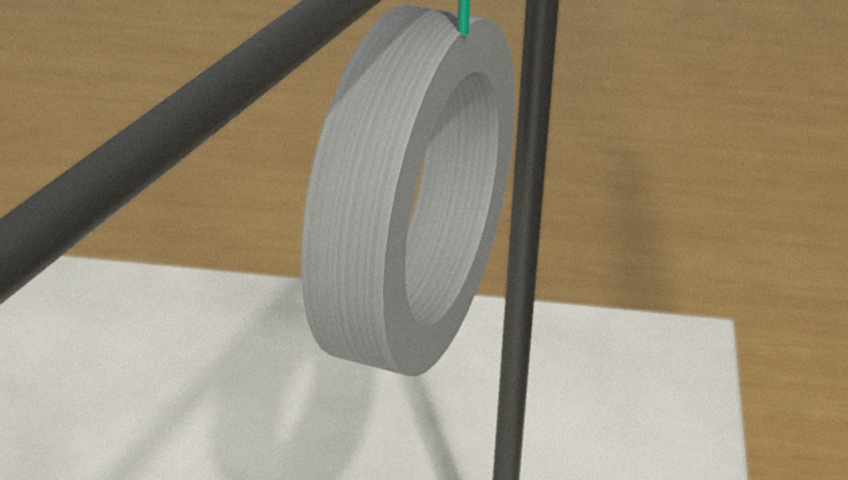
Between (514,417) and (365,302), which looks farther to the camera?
(514,417)

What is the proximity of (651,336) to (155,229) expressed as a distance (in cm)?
185.6

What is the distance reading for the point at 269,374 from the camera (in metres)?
0.74

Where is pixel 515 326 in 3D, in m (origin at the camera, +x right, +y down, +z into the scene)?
(0.033, 0.031, 0.528)

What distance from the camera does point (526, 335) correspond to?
53.0cm

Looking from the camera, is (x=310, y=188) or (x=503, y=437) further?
(x=503, y=437)

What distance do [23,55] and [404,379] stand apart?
101.91 inches

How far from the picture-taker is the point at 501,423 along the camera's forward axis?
1.809 ft

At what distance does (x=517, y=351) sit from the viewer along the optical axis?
53.3 centimetres

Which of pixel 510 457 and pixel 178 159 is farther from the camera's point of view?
pixel 510 457

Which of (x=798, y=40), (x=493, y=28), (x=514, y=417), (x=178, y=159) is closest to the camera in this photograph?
(x=178, y=159)

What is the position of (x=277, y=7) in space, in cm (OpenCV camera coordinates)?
(-33.8, -53.6, 341.5)

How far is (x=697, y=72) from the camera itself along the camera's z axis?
317.4 cm

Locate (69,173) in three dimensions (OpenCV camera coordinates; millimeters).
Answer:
(-59, -11, 245)

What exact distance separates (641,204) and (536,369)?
76.87 inches

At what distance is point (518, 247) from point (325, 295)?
12.7 centimetres

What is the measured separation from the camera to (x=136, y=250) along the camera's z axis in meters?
2.48

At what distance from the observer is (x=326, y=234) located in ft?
1.28

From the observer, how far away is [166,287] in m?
0.80

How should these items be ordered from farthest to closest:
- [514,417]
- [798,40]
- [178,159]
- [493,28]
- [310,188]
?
[798,40] > [514,417] > [493,28] > [310,188] > [178,159]

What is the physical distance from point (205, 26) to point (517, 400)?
2862 millimetres

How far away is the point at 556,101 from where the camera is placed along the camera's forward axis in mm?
3028

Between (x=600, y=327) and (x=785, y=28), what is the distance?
9.095ft
